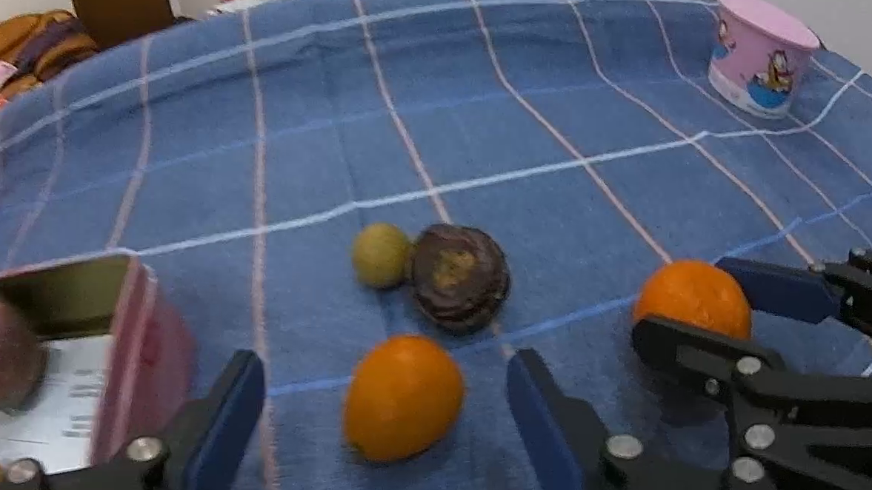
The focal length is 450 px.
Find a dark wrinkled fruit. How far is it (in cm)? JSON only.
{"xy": [460, 277], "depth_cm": 15.7}
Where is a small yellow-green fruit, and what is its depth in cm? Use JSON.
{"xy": [381, 254], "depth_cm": 17.3}
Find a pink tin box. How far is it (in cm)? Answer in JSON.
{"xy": [132, 366], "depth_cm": 12.0}
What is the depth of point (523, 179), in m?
0.227
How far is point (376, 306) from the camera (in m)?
0.177
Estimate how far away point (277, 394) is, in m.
0.151
